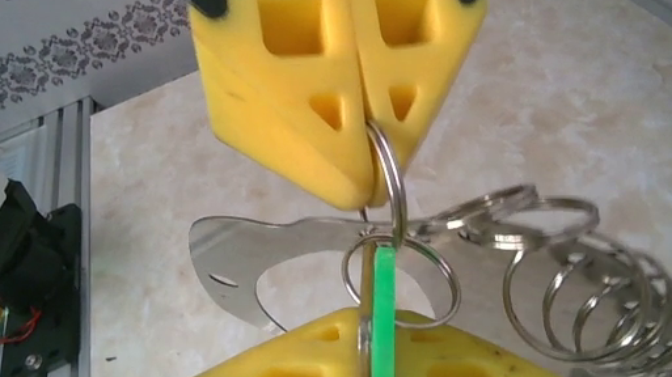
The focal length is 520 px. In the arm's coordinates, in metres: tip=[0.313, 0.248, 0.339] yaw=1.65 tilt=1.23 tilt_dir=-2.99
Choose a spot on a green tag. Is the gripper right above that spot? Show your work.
Green tag: pixel (384, 255)
Spot straight below the gripper: below the image
Error right in the image ≈ 0.010 m
Error up in the image ≈ -0.012 m, after correcting for the viewing angle (in raw pixels, the point is above the landing spot)
Image right, in the arm's axes = (cos(yaw), sin(yaw)) = (cos(1.65), sin(1.65)) = (-0.079, 0.997)
Image up, in the arm's axes = (-sin(yaw), cos(yaw)) = (-0.997, -0.079)
Move = error right · image right + error up · image up = 0.010 · (-0.079, 0.997) + (-0.012) · (-0.997, -0.079) = (0.011, 0.011) m
New position = tip + move = (0.313, 0.248) + (0.011, 0.011) = (0.324, 0.259) m
Length of the move = √(0.011² + 0.011²) = 0.016 m
Lined up (within 0.02 m)? 0.016 < 0.02, so yes
